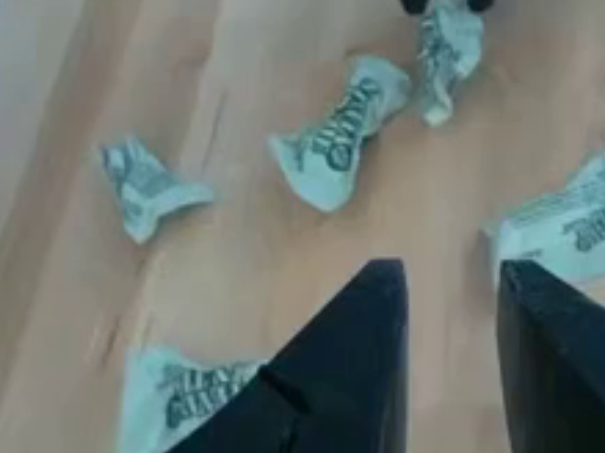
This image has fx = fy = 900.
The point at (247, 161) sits 28cm from the camera.
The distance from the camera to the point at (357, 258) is 24cm.
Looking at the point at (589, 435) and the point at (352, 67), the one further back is the point at (352, 67).
